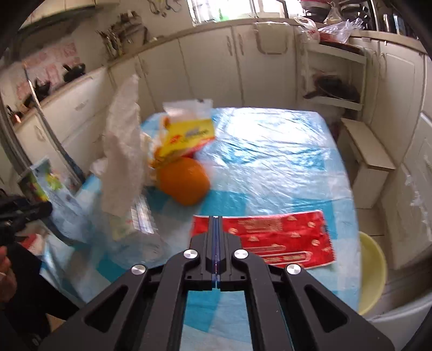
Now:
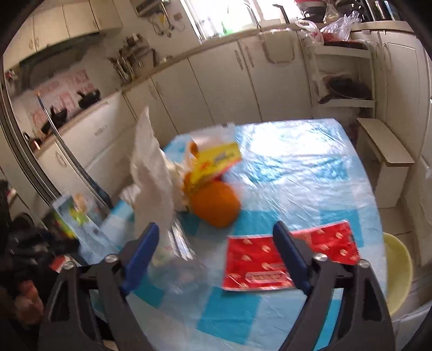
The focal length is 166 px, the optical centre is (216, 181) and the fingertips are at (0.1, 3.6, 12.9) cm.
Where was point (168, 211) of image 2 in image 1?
[134, 184]
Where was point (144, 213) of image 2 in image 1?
[111, 186]
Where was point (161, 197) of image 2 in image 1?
[129, 169]
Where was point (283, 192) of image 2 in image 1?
[255, 175]
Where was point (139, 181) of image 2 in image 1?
[108, 152]
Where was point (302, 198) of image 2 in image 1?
[275, 183]
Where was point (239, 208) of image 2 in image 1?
[208, 188]
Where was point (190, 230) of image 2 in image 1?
[156, 207]
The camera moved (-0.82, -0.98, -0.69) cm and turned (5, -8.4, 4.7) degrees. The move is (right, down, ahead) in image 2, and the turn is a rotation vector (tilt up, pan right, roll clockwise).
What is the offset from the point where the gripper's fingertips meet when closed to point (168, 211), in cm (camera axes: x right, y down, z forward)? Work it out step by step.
Same point in image 1: (134, 184)
Lens distortion: small
Corrected for the turn = (134, 184) rotated by (-5, 8.4, -4.7) degrees = (163, 203)
Parallax in y = 203 - 211 = -8 px, too small to triangulate
Depth ≈ 15.8 cm
Right of the camera ≈ -4.8 cm
Down from the camera ≈ 2.9 cm
From the fingertips = (right, down, depth) - fingertips = (-4.8, 2.9, 15.8) - (0.1, 3.6, 12.9) = (-4.9, -0.7, 2.9) cm
Between the fingers? no
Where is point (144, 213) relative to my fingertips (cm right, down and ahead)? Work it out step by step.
Same point in image 1: (111, 186)
Lens distortion: too large to triangulate
Depth ≈ 16.7 cm
Right of the camera ≈ -7.9 cm
Down from the camera ≈ 3.5 cm
From the fingertips = (right, down, depth) - fingertips = (-7.9, 3.5, 16.7) - (0.1, 3.6, 12.9) = (-8.0, -0.1, 3.8) cm
Between the fingers? no
